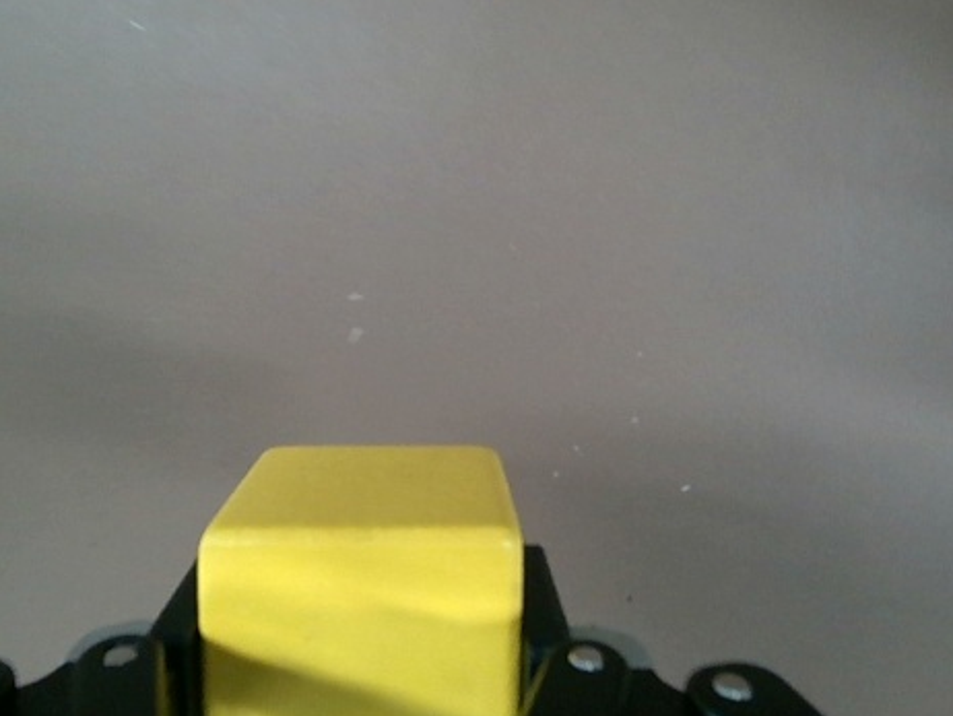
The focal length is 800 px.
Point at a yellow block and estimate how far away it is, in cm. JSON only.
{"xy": [359, 568], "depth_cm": 11.9}
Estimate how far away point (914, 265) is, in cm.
30.6
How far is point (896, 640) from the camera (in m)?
0.321
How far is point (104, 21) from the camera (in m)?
0.323
